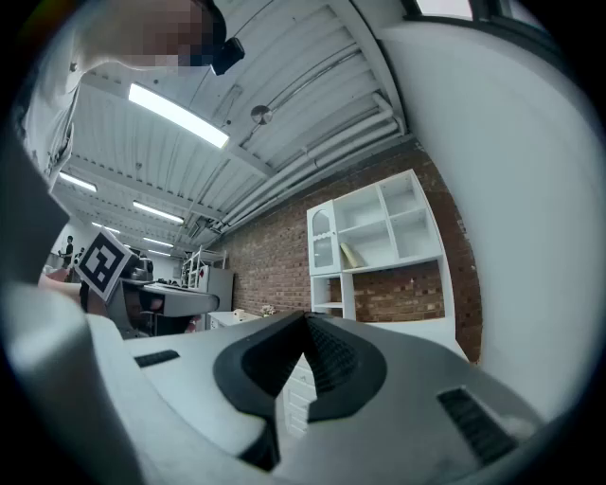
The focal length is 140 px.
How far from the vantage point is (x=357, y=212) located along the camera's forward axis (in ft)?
4.407

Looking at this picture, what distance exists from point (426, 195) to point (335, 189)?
3.246 feet

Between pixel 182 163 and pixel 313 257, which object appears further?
pixel 182 163

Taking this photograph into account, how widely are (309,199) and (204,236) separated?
3535mm

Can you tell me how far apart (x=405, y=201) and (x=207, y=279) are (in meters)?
3.011

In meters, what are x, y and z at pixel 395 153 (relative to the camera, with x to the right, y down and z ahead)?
(1.002, -0.950, 1.276)

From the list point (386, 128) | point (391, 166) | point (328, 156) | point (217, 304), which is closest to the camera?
point (217, 304)

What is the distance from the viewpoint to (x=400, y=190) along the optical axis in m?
1.065

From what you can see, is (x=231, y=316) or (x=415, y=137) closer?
(x=415, y=137)

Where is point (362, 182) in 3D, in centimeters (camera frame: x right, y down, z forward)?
(64.9, -64.9, 147.2)

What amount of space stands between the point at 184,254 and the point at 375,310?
6.113 meters

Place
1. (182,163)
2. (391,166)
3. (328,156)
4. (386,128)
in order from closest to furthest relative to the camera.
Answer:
(386,128)
(391,166)
(328,156)
(182,163)

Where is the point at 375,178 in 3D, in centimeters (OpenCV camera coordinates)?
(76.8, -66.6, 138.0)

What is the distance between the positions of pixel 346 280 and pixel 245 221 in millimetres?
2557

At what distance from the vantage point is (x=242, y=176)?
2.175 metres

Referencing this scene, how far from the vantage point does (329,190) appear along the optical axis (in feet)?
5.672

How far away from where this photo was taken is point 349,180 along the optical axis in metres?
1.580

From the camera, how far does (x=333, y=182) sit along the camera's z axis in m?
1.725

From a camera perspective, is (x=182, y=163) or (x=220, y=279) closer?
(x=182, y=163)

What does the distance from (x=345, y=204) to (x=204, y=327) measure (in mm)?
2832

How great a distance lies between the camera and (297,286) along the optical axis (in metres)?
1.685

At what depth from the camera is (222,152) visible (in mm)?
1498

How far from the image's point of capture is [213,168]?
6.317 feet
